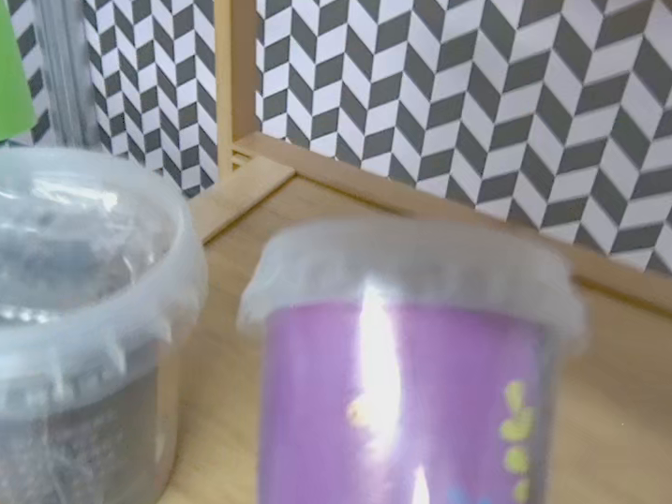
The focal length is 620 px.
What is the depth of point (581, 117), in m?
0.402
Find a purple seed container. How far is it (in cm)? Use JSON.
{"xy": [405, 452], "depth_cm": 9.4}
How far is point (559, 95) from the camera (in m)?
0.403
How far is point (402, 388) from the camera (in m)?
0.096
